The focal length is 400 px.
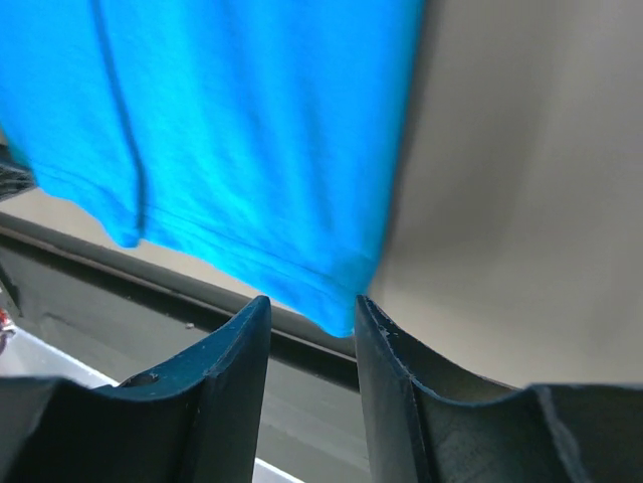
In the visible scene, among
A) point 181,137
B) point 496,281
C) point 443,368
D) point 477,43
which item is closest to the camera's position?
point 443,368

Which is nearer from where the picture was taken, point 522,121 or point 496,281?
point 522,121

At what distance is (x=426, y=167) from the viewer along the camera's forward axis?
0.408 ft

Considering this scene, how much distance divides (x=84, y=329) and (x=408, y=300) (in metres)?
0.295

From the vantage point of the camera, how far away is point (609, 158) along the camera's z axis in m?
0.100

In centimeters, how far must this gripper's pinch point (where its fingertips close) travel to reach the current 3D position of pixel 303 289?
2.5

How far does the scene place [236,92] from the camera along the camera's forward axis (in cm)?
13.8

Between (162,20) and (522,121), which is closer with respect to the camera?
(522,121)

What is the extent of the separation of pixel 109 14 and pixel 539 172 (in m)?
0.160

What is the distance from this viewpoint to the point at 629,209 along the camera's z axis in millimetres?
104

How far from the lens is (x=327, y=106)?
126mm

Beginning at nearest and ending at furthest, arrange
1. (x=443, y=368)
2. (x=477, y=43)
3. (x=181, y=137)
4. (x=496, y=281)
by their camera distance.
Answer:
(x=443, y=368) < (x=477, y=43) < (x=496, y=281) < (x=181, y=137)

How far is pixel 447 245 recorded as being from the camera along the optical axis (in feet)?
0.444

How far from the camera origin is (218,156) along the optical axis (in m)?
0.158

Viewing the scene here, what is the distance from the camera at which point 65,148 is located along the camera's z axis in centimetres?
20.4

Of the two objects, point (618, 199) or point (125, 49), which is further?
point (125, 49)

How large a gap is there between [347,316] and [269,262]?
4.1 cm

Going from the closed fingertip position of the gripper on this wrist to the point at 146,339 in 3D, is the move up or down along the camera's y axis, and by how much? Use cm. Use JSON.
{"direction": "down", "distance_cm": 4.8}

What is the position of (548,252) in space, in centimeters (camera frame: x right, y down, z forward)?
(7.0, 0.2, 12.0)

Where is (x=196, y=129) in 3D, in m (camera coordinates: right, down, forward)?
(-0.050, -0.046, 0.157)

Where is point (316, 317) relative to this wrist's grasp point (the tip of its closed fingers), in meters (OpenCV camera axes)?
(0.002, 0.012, 0.027)

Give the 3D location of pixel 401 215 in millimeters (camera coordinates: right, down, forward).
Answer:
(28, -10, 138)

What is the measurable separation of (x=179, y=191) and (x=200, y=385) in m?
0.131

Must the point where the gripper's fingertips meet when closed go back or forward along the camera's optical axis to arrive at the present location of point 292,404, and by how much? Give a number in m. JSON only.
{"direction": "forward", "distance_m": 0.084}

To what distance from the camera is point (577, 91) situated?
9.6 cm

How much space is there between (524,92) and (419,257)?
6.3 cm

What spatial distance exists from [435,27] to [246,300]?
0.526 feet
